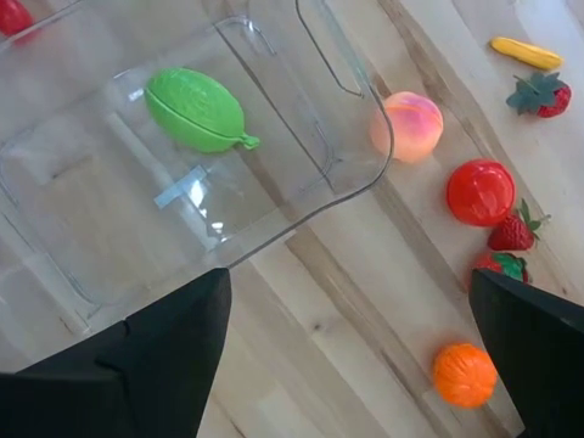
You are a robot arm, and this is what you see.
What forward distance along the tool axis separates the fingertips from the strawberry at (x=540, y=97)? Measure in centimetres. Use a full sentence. The along-axis distance from the fingertips to the strawberry at (x=540, y=97) works out to 24 cm.
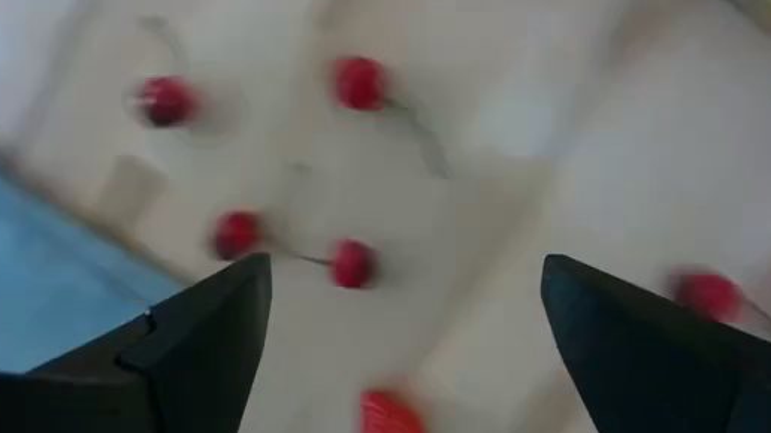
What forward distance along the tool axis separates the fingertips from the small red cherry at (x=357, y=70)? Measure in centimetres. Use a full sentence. The along-axis distance from the fingertips to the small red cherry at (x=357, y=70) works out to 10 cm.
